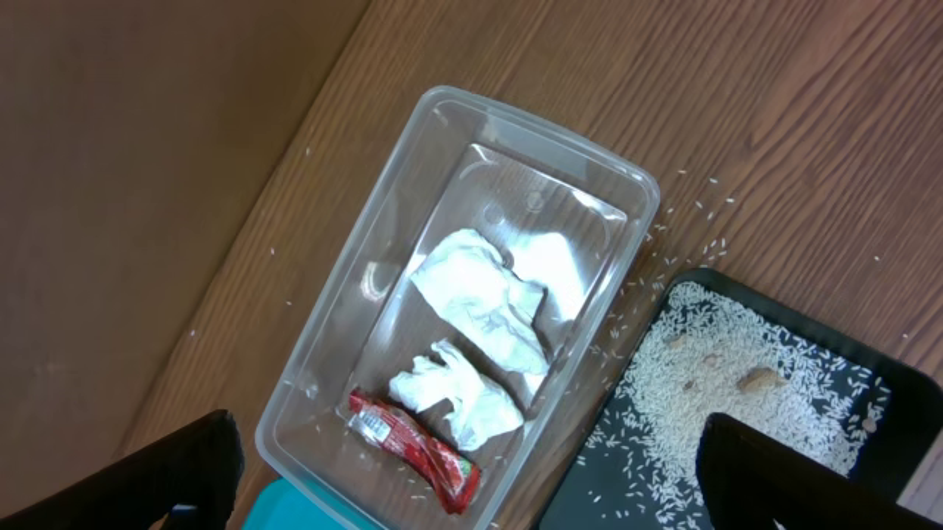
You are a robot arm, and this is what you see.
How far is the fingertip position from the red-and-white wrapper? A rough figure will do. 35 cm.
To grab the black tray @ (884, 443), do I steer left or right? Right.
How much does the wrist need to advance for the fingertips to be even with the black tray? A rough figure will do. 18 cm.
